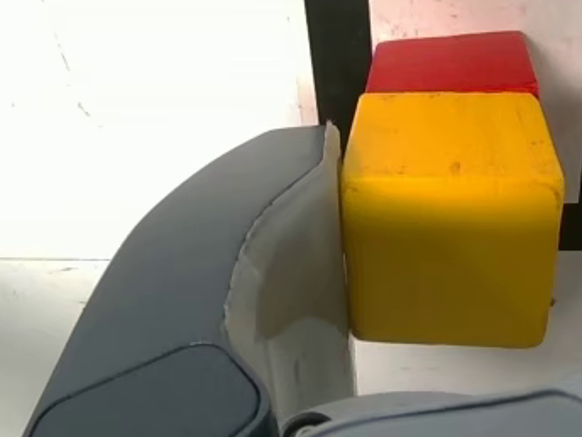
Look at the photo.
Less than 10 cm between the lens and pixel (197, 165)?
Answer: No.
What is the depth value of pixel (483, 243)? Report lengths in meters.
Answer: 0.115 m.
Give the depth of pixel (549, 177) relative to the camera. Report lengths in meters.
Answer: 0.112 m.
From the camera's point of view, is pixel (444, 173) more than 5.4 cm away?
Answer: Yes.
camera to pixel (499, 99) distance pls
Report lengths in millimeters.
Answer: 138 mm.
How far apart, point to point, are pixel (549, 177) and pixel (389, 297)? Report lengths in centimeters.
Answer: 3.6 cm.
